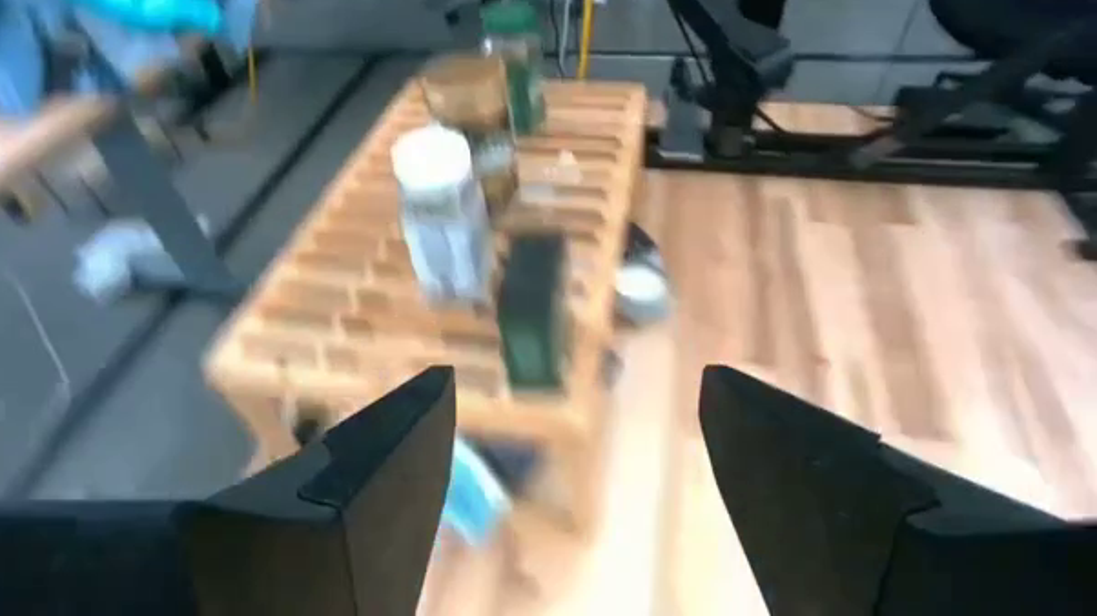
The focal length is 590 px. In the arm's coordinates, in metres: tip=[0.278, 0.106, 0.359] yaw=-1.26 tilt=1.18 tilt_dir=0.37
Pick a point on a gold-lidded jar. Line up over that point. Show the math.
Gold-lidded jar: at (463, 77)
Going straight down, the gripper lands: below the image
Gap right in the image ~ -0.060 m
Gap up in the image ~ 0.339 m
Image right, in the arm's axes = (cos(yaw), sin(yaw)) = (cos(-1.26), sin(-1.26)) = (0.306, -0.952)
Image up, in the arm's axes = (-sin(yaw), cos(yaw)) = (0.952, 0.306)
Move = gap right * image right + gap up * image up = -0.060 * (0.306, -0.952) + 0.339 * (0.952, 0.306) = (0.304, 0.161) m
Goal = tip + move = (0.278, 0.106) + (0.304, 0.161) = (0.582, 0.267) m
Length of the move = sqrt(0.304**2 + 0.161**2) = 0.344 m
Lined up before moving (within 0.02 m)? 0.344 >= 0.02, so no
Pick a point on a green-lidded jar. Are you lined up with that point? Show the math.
Green-lidded jar: at (507, 17)
Going straight down, the gripper lands: below the image
Gap right in the image ~ -0.031 m
Gap up in the image ~ 0.440 m
Image right, in the arm's axes = (cos(yaw), sin(yaw)) = (cos(-1.26), sin(-1.26)) = (0.306, -0.952)
Image up, in the arm's axes = (-sin(yaw), cos(yaw)) = (0.952, 0.306)
Move = gap right * image right + gap up * image up = -0.031 * (0.306, -0.952) + 0.440 * (0.952, 0.306) = (0.409, 0.164) m
Goal = tip + move = (0.278, 0.106) + (0.409, 0.164) = (0.687, 0.270) m
Length of the move = sqrt(0.409**2 + 0.164**2) = 0.441 m
Lined up (within 0.02 m)? 0.441 >= 0.02, so no
